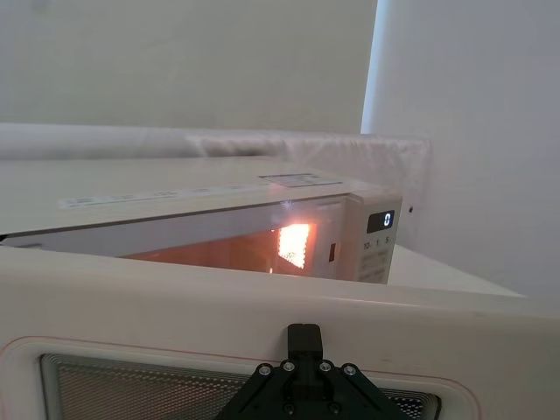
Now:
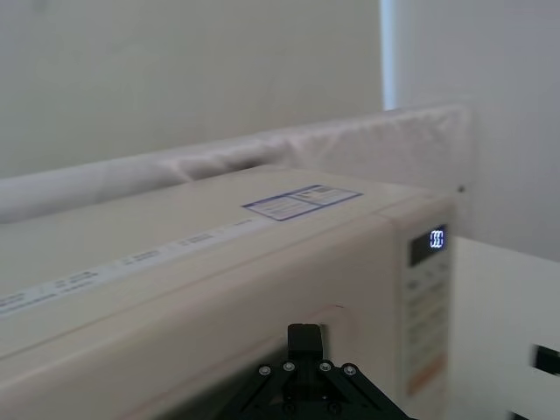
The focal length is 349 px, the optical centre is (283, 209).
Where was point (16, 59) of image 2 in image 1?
[86, 33]
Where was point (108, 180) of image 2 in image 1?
[146, 142]
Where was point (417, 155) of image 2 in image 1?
[381, 174]
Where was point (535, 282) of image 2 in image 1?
[452, 285]
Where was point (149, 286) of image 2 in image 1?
[215, 203]
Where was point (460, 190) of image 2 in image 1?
[410, 210]
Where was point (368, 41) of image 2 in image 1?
[357, 74]
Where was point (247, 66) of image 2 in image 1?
[259, 74]
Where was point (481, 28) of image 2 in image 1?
[445, 84]
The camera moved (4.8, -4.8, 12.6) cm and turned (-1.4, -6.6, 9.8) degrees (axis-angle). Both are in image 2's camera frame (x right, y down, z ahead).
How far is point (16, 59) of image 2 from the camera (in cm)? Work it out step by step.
Match in image 1: (86, 33)
Lens distortion: small
Without the rotation = (86, 33) rotated by (1.4, 6.6, -9.8) degrees = (108, 64)
Parallax in x = 108 - 16 = 92 px
Pixels from centre = 108 - 283 = -175 px
Depth = (focal length · move right - pixels from centre · move ahead) / parallax = (349 · 4.8 - (-175) · 12.6) / 92 = (1675.2 - (-2205)) / 92 = 3880.2 / 92 = 42.2 cm
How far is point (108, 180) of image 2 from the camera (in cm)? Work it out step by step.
Match in image 1: (146, 142)
Lens distortion: small
Without the rotation = (146, 142) rotated by (1.4, 6.6, -9.8) degrees = (180, 156)
Parallax in x = 180 - 108 = 72 px
Pixels from centre = 180 - 283 = -103 px
Depth = (focal length · move right - pixels from centre · move ahead) / parallax = (349 · 4.8 - (-103) · 12.6) / 72 = (1675.2 - (-1297.8)) / 72 = 2973 / 72 = 41.3 cm
